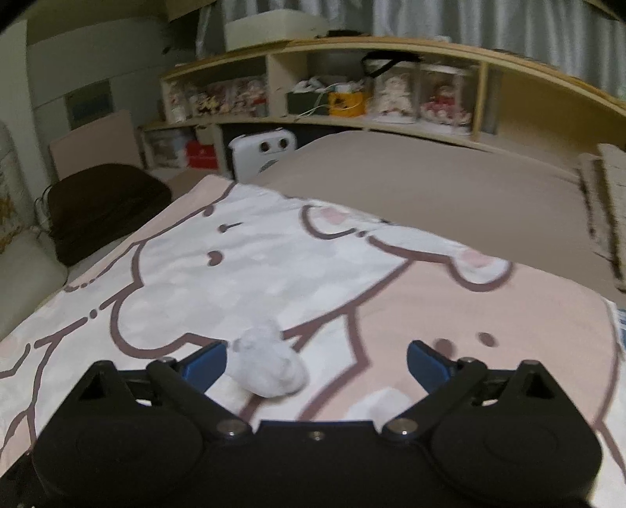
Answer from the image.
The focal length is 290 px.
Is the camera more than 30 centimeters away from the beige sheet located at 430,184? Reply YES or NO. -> YES.
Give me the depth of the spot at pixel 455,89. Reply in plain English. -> The z-distance from the camera to the spot at pixel 455,89 is 66.9 centimeters.
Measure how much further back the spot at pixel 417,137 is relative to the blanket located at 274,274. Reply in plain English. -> The depth of the spot at pixel 417,137 exceeds that of the blanket located at 274,274 by 44.7 centimeters.
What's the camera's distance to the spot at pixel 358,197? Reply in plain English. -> The depth of the spot at pixel 358,197 is 48.7 centimeters.
